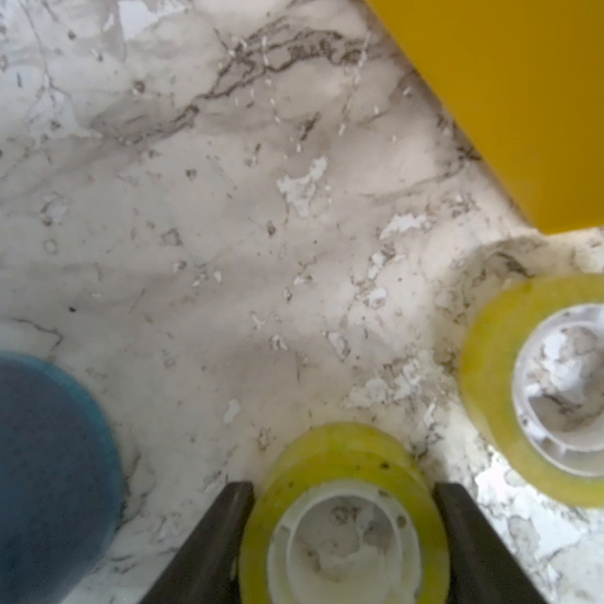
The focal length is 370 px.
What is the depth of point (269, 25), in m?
0.099
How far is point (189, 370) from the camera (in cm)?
10.0
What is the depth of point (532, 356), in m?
0.098
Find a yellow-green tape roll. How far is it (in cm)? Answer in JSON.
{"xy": [343, 550], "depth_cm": 9.7}
